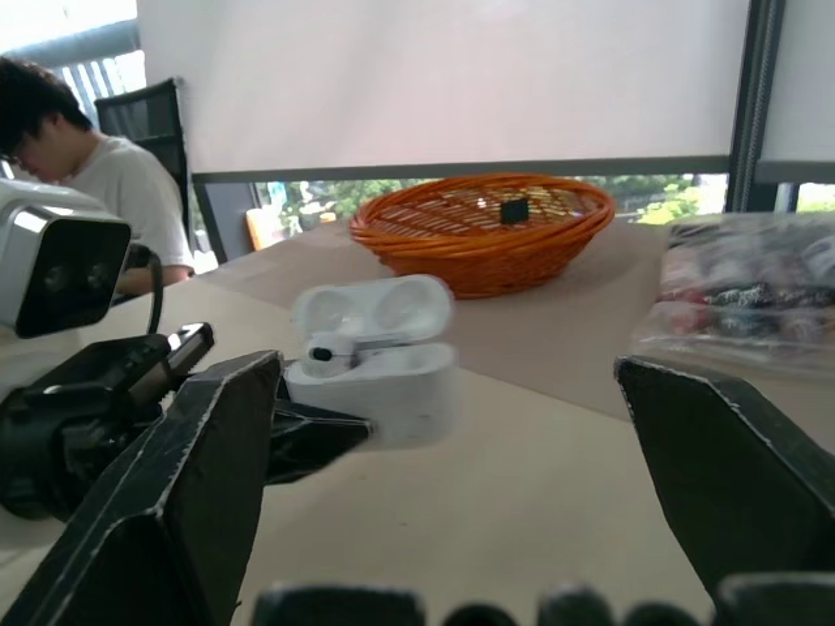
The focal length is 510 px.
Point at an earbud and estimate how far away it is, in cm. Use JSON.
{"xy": [329, 357], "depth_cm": 16.9}
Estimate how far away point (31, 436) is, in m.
0.161
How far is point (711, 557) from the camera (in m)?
0.076
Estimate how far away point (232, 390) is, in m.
0.079
